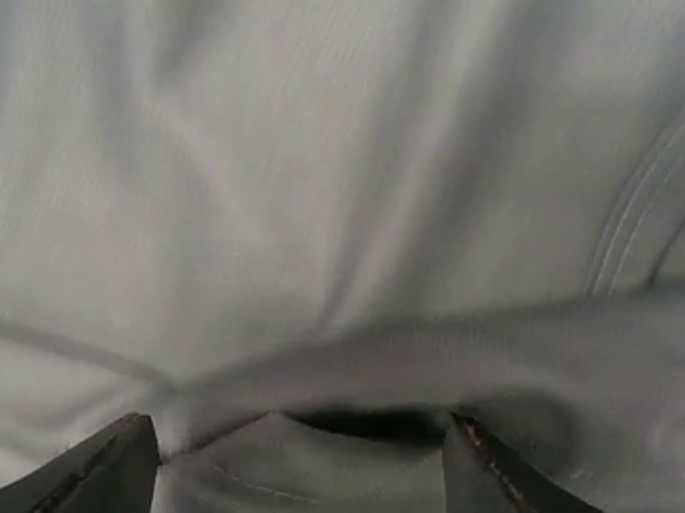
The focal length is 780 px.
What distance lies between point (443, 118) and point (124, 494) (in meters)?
0.091

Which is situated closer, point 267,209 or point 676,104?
point 676,104

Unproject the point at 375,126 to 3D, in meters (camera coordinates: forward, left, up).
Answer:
(0.158, -0.006, 0.025)

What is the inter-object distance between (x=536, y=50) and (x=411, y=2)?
2.5cm

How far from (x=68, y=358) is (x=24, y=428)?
0.089 ft

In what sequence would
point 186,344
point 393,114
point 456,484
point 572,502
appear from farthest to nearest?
point 186,344
point 393,114
point 456,484
point 572,502

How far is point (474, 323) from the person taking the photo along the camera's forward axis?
161 mm

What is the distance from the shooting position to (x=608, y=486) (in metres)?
0.161

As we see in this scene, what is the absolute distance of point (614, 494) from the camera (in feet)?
0.528

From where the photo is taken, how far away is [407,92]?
0.155 m

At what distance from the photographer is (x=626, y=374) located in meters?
0.155

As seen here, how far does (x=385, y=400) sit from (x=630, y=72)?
0.081 metres

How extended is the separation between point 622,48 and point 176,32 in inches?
3.41

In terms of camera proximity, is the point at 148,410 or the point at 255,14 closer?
the point at 255,14

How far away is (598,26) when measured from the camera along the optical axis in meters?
0.144

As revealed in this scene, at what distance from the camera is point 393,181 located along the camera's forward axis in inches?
6.29

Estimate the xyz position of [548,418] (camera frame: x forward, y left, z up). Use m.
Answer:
(0.160, -0.043, -0.034)

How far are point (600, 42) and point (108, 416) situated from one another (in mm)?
139

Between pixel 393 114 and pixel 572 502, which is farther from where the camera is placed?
pixel 393 114

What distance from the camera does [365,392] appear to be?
0.564 feet

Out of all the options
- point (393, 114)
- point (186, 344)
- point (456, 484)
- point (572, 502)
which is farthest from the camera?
point (186, 344)

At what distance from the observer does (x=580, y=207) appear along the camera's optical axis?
151 millimetres

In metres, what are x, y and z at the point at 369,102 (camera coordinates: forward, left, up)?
(0.158, -0.005, 0.030)
